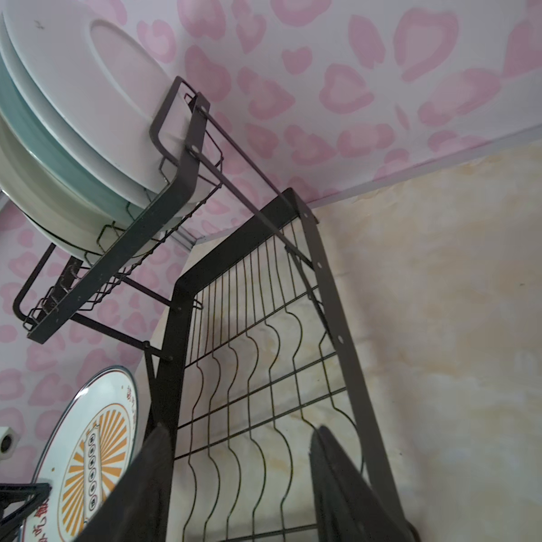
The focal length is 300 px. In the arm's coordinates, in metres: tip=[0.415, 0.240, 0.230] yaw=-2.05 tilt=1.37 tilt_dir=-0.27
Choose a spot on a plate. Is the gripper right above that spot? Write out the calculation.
Plate: at (84, 461)
Going straight down, the gripper lands at: (466, 541)
Offset right in the image ≈ -0.323 m
Offset up in the image ≈ 0.079 m
Image right, in the arm's axes = (cos(yaw), sin(yaw)) = (cos(-2.05), sin(-2.05)) = (-0.461, -0.887)
Image up, in the arm's axes = (-sin(yaw), cos(yaw)) = (0.887, -0.461)
Move = offset right × image right + offset up × image up = -0.323 × (-0.461, -0.887) + 0.079 × (0.887, -0.461) = (0.219, 0.250) m
Goal = tip + move = (0.415, 0.240) + (0.219, 0.250) = (0.634, 0.490) m
Length of the move = √(0.219² + 0.250²) = 0.332 m
Lined up (within 0.02 m)? 0.332 ≥ 0.02, so no
